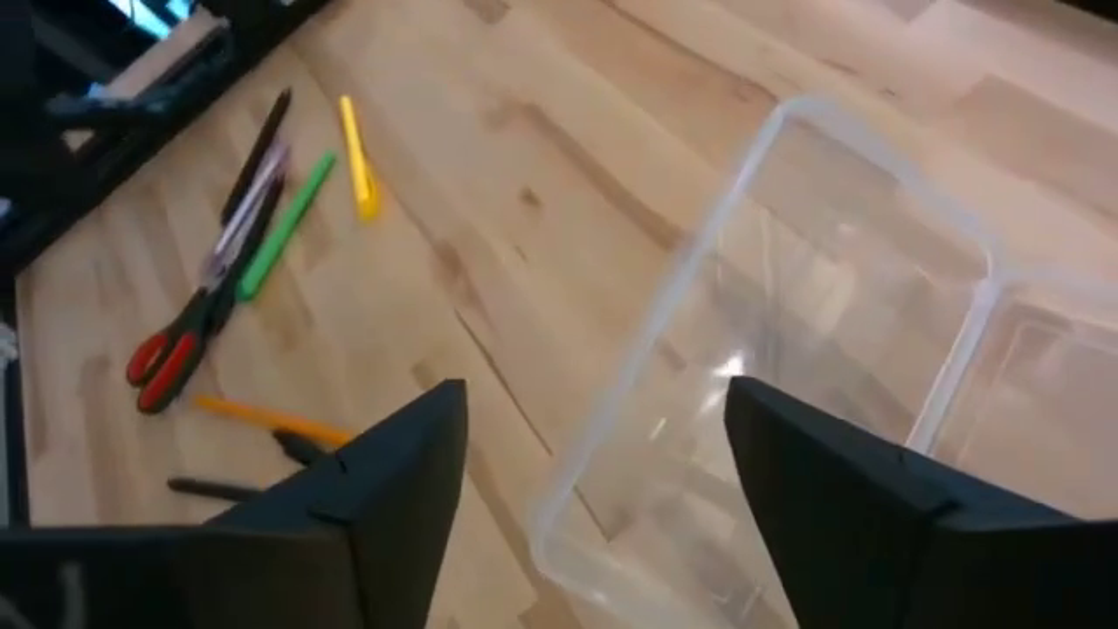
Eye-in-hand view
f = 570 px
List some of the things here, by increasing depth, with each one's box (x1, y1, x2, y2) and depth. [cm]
1. clear plastic container: [533, 98, 1118, 629], 29.2 cm
2. black pen: [168, 477, 262, 503], 36.9 cm
3. orange pencil: [194, 395, 355, 447], 38.1 cm
4. scissors: [126, 145, 290, 414], 43.2 cm
5. yellow utility knife: [339, 96, 379, 220], 43.5 cm
6. green marker: [238, 152, 335, 302], 44.6 cm
7. black pen: [220, 87, 292, 225], 51.1 cm

